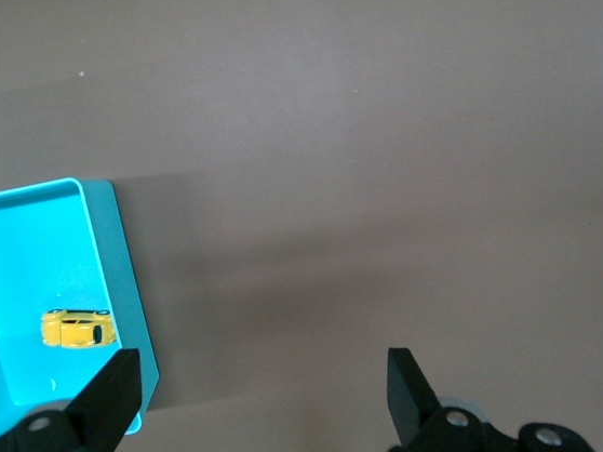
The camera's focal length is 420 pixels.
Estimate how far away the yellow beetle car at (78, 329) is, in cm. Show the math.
Actual size ≈ 4.9 cm
Opposite edges: (78, 310), (78, 347)
Size in the image = 347 - 310 = 37 px
Distance from the camera = focal length · actual size / size in the image = 420 · 4.9 / 37 = 55.6 cm
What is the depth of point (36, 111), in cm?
56.0
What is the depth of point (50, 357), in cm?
61.3
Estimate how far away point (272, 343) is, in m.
0.602
